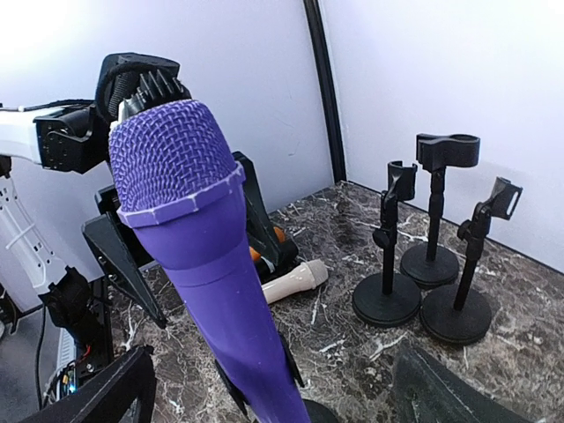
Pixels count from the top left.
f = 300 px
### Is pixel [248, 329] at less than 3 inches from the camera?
no

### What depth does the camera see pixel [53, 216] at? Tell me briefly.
I'd say 22.4 inches.

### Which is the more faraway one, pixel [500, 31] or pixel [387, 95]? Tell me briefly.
It's pixel [387, 95].

